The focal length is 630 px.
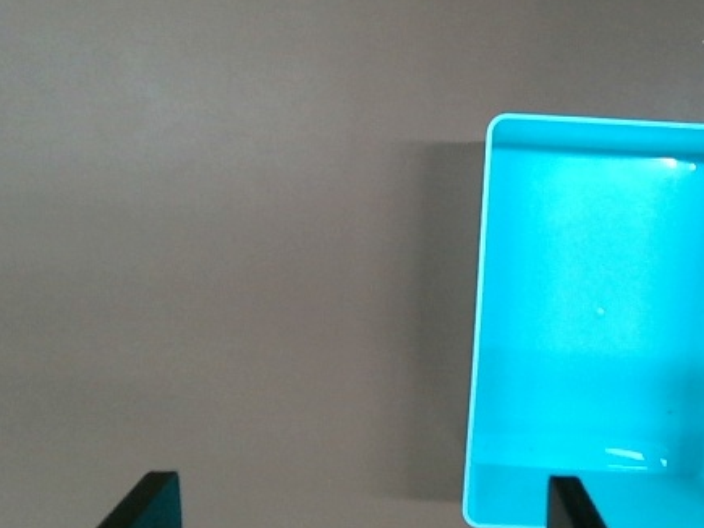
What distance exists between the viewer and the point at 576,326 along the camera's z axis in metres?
0.557

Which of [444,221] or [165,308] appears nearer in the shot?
[444,221]

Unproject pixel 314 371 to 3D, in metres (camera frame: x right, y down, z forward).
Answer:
(-0.033, 0.100, 0.592)

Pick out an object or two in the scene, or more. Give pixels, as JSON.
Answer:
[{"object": "bin", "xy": [484, 326]}]

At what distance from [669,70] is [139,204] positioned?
493 millimetres

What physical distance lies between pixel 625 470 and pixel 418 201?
1.033 feet

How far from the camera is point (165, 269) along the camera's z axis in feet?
1.967

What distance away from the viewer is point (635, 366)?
55.3 centimetres

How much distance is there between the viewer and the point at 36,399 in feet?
2.059

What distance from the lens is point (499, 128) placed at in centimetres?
48.1

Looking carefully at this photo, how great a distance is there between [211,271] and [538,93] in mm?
338

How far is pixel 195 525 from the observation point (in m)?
0.621

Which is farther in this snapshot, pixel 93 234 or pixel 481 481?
pixel 93 234

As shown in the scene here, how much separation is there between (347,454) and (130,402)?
0.212 metres

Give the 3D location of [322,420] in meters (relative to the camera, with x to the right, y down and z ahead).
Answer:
(-0.026, 0.147, 0.595)

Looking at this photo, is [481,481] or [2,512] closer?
[481,481]

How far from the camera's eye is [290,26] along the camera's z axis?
0.564 metres

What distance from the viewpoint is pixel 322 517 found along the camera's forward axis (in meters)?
0.605
